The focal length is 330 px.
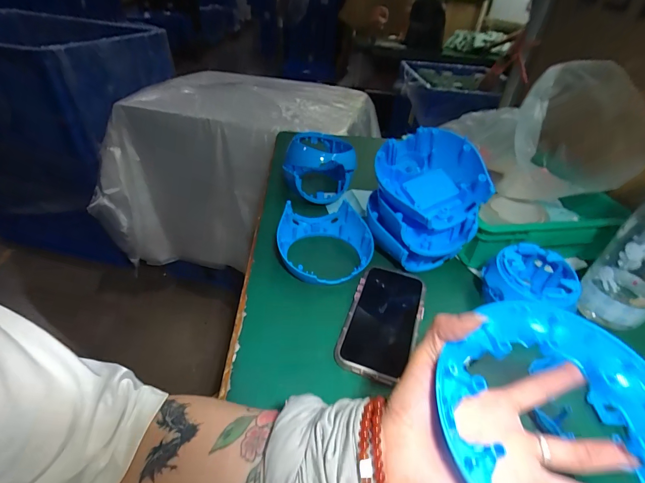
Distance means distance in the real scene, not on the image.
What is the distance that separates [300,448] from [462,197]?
0.361 m

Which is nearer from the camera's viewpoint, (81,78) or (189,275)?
(81,78)

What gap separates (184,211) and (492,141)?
1154 millimetres

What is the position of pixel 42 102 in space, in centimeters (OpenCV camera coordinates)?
(-94.9, -47.1, 113.2)

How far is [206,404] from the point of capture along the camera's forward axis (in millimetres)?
270

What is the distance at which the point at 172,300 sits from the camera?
5.095 ft

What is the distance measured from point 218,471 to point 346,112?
1087 mm

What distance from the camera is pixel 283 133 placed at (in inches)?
36.26

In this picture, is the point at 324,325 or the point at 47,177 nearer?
the point at 324,325

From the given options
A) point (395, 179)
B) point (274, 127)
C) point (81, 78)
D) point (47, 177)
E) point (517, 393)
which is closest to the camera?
point (517, 393)

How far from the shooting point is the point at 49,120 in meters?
1.171

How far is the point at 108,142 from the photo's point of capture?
1.143m

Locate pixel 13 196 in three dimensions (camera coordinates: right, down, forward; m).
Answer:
(-1.356, -0.198, 1.466)

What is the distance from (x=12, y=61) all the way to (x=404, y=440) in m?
1.523

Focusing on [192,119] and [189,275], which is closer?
[192,119]

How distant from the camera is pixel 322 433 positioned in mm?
208

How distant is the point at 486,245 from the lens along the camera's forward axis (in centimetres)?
48.3

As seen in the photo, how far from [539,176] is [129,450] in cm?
55.4

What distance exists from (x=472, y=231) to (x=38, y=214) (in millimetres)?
1838

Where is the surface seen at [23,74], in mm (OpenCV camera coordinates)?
(-972, -544, 1087)

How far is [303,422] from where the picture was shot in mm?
220

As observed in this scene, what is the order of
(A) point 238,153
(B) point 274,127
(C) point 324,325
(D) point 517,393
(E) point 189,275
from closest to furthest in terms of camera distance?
(D) point 517,393, (C) point 324,325, (B) point 274,127, (A) point 238,153, (E) point 189,275

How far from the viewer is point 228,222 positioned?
1.307 m
